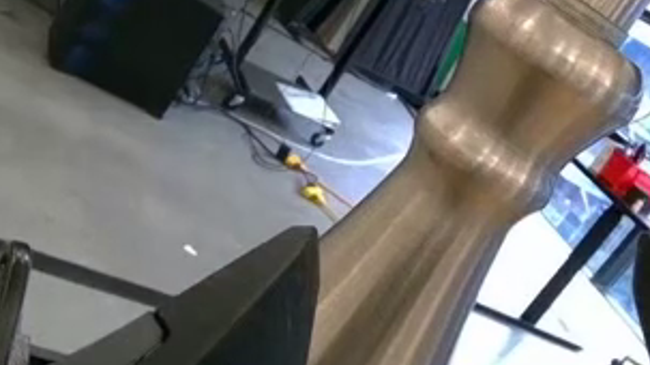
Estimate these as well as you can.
| nearest pick (the spot at pixel (121, 254), the spot at pixel (402, 56)) | the spot at pixel (121, 254) |
| the spot at pixel (48, 209) distance from lens | 6 ft |
| relative depth the spot at pixel (593, 336) wrt the spot at pixel (86, 93) | 3 ft |
| spatial distance the spot at pixel (48, 209) to the spot at pixel (273, 202) | 3 ft |
